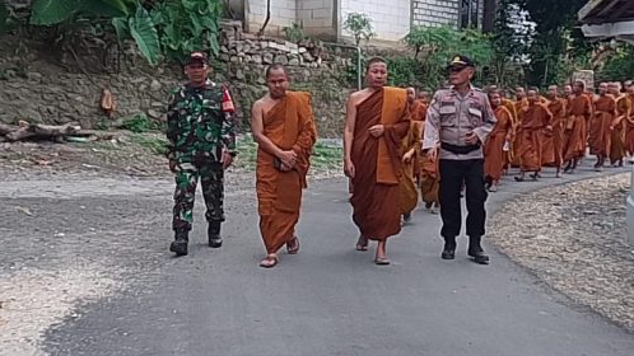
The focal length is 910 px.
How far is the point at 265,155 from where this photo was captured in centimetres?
788

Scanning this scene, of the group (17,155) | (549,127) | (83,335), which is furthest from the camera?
(549,127)

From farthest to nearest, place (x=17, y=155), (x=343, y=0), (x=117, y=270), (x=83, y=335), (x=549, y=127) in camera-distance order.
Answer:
(x=343, y=0)
(x=549, y=127)
(x=17, y=155)
(x=117, y=270)
(x=83, y=335)

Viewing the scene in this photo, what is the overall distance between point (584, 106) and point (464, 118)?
33.0 ft

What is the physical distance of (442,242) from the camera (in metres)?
9.22

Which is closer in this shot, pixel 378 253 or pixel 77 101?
pixel 378 253

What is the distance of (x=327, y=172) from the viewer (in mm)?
15869

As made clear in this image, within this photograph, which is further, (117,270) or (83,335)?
(117,270)

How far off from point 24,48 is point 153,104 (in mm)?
2625

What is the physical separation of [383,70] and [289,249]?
1872mm

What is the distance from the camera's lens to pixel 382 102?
785 cm

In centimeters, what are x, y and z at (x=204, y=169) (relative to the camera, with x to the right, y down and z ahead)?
(-100, -7, 814)

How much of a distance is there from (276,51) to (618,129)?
7662 millimetres

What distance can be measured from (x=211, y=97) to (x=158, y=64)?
1050 centimetres

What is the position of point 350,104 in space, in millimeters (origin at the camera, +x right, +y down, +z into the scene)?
(301, -646, 8014)

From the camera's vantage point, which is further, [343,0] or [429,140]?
[343,0]

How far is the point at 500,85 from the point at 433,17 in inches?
109

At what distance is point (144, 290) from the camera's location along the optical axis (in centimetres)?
680

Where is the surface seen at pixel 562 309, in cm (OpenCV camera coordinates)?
(181, 97, 661)

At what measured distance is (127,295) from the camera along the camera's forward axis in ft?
21.8

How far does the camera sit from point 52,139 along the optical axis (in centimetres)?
1497

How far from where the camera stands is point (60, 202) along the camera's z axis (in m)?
10.7

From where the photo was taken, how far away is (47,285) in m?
6.87
